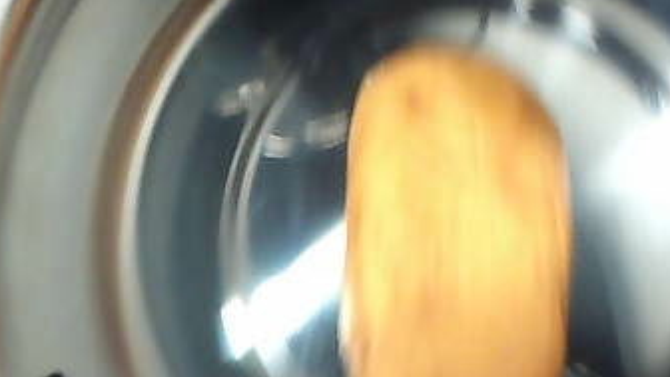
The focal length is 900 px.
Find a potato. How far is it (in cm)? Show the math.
Pixel: (457, 254)
Edge pixels: (346, 255), (571, 265)
Apparent size = sqrt((571 - 346)**2 + (265 - 255)**2) = 225 px
Physical size ~ 4.7 cm
Distance from the camera = focal length * physical size / apparent size = 900 * 4.7 / 225 = 18.8 cm
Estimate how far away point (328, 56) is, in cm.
23.1
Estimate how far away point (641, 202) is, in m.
0.24
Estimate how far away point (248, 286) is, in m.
0.23
